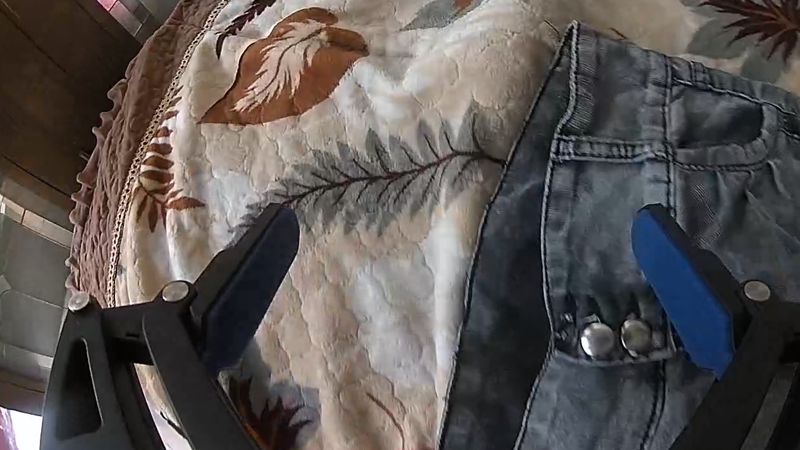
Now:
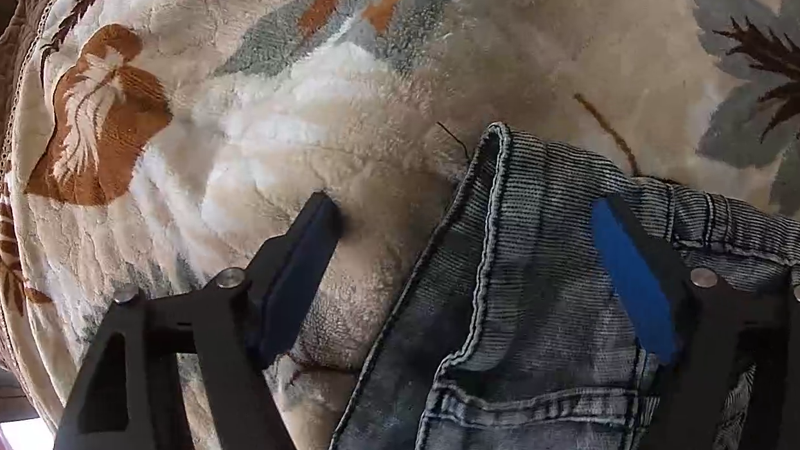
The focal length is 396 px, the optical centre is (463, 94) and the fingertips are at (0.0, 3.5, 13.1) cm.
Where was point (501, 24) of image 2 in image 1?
out of view
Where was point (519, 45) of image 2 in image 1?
[579, 3]
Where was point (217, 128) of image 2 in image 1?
[407, 54]
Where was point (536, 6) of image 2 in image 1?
out of view
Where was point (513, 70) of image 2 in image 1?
[576, 12]
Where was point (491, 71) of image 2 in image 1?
[566, 9]
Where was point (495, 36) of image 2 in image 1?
out of view
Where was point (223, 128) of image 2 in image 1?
[412, 53]
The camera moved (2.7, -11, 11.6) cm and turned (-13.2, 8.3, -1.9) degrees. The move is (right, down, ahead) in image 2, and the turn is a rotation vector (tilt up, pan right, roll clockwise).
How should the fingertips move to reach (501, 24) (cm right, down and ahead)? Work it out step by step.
Match in image 1: out of view, so can't triangulate
Depth ≈ 14.4 cm
Right of the camera = (x − centre x) × depth ÷ focal length = (501 − 463) × 14.4 ÷ 396 = 1.4 cm
Down from the camera = (y − centre y) × depth ÷ focal length = (24 − 94) × 14.4 ÷ 396 = -2.5 cm
Offset = (right, down, depth) − fingertips = (1.4, -2.5, 14.4) − (0.0, 3.5, 13.1) = (1.4, -6.0, 1.3) cm
Between the fingers? no
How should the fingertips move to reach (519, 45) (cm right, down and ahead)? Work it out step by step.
Match in image 1: (579, 3)
Lens distortion: too large to triangulate
Depth ≈ 14.9 cm
Right of the camera = (x − centre x) × depth ÷ focal length = (519 − 463) × 14.9 ÷ 396 = 2.1 cm
Down from the camera = (y − centre y) × depth ÷ focal length = (45 − 94) × 14.9 ÷ 396 = -1.8 cm
Offset = (right, down, depth) − fingertips = (2.1, -1.8, 14.9) − (0.0, 3.5, 13.1) = (2.1, -5.3, 1.8) cm
Between the fingers? no
